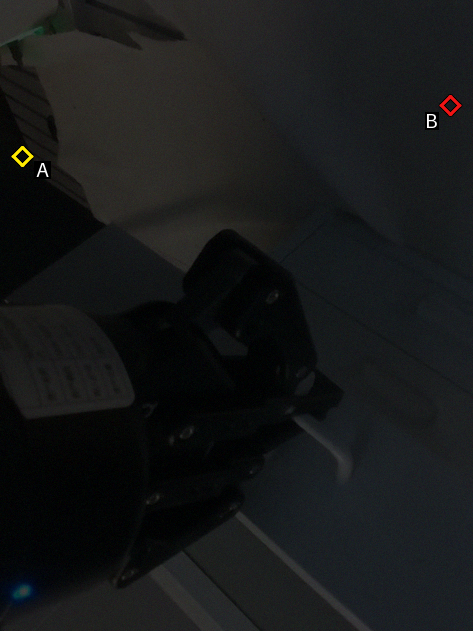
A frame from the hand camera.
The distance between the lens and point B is 43cm.
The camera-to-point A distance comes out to 114cm.
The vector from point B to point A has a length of 90cm.
